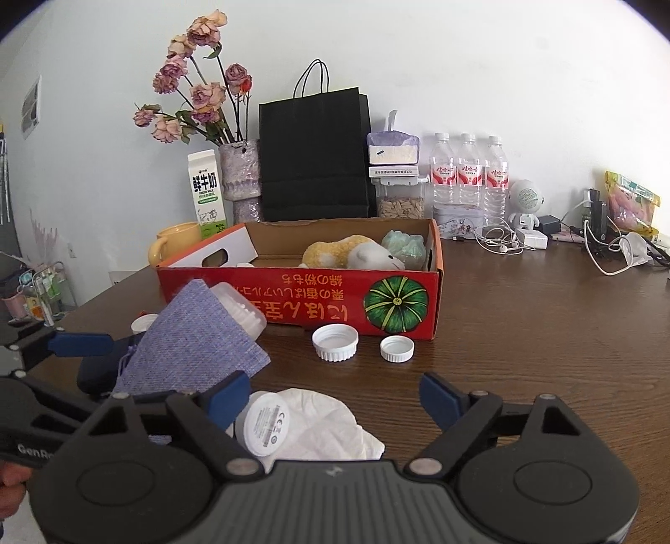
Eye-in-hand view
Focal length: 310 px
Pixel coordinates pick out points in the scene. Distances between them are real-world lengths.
How much is the distance from the spot at pixel 254,156 to the spot at pixel 166,111? No need to be exact. -> 46 centimetres
How far is the spot at pixel 254,156 from me, looking through this camera? No need to be exact. -> 67 centimetres
I want to know how far the spot at pixel 127,271 is from the camera. No need to be exact. -> 113 centimetres
How far apart, point to point, are the spot at pixel 146,229 and the spot at pixel 127,271? No need to be exact. -> 27 centimetres
What's the range from the camera to the spot at pixel 146,229? No need to be exact. -> 100 centimetres
